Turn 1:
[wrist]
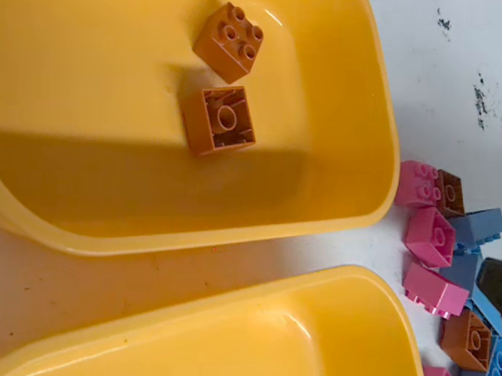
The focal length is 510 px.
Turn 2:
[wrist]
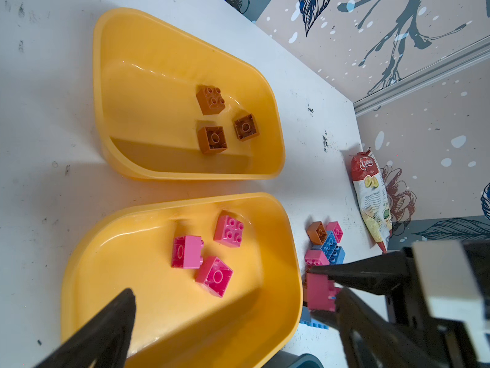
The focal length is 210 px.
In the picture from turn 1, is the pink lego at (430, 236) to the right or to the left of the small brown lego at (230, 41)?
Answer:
right
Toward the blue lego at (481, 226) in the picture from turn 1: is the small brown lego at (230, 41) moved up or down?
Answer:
down
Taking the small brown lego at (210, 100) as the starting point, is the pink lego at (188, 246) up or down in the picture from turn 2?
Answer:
down
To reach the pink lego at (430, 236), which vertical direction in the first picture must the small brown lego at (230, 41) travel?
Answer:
down
